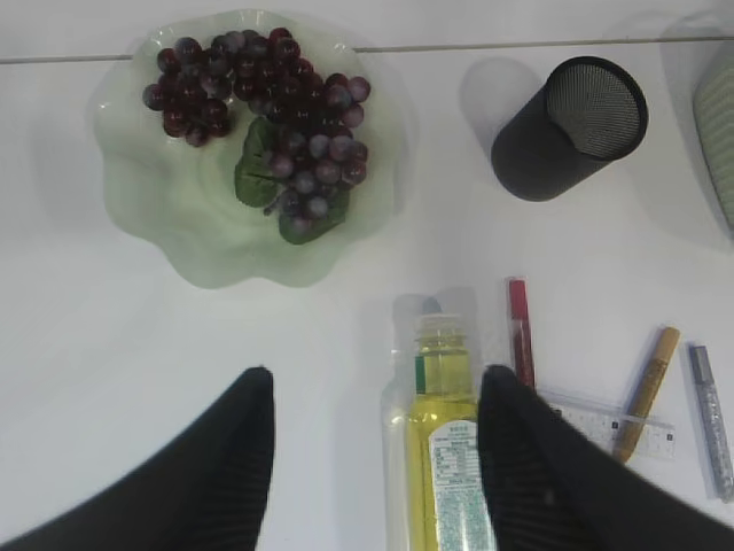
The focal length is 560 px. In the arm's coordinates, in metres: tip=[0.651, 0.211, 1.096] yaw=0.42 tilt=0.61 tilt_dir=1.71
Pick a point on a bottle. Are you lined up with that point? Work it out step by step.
Bottle: at (450, 519)
Going straight down, the gripper lands at: (290, 386)
Error right in the image ≈ 0.105 m
Error up in the image ≈ -0.083 m
Image right, in the arm's axes = (cos(yaw), sin(yaw)) = (cos(0.42), sin(0.42)) = (0.913, 0.408)
Image up, in the arm's axes = (-sin(yaw), cos(yaw)) = (-0.408, 0.913)
Move = error right × image right + error up × image up = 0.105 × (0.913, 0.408) + (-0.083) × (-0.408, 0.913) = (0.130, -0.033) m
New position = tip + move = (0.651, 0.211) + (0.130, -0.033) = (0.781, 0.178) m
Length of the move = √(0.130² + (-0.033)²) = 0.134 m
Lined up (within 0.02 m)? 0.134 ≥ 0.02, so no
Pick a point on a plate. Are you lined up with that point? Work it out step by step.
Plate: at (169, 189)
Going straight down, the gripper lands at: (290, 386)
Error right in the image ≈ -0.101 m
Error up in the image ≈ 0.149 m
Image right, in the arm's axes = (cos(yaw), sin(yaw)) = (cos(0.42), sin(0.42)) = (0.913, 0.408)
Image up, in the arm's axes = (-sin(yaw), cos(yaw)) = (-0.408, 0.913)
Move = error right × image right + error up × image up = -0.101 × (0.913, 0.408) + 0.149 × (-0.408, 0.913) = (-0.153, 0.095) m
New position = tip + move = (0.651, 0.211) + (-0.153, 0.095) = (0.498, 0.306) m
Length of the move = √((-0.153)² + 0.095²) = 0.180 m
Lined up (within 0.02 m)? 0.180 ≥ 0.02, so no
